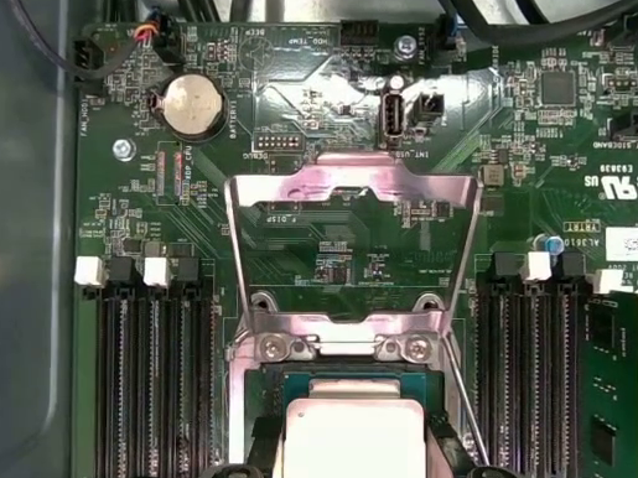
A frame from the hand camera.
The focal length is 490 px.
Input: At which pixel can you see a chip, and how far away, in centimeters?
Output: x=353, y=458, 15 cm
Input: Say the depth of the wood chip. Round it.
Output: Wood chip not visible.
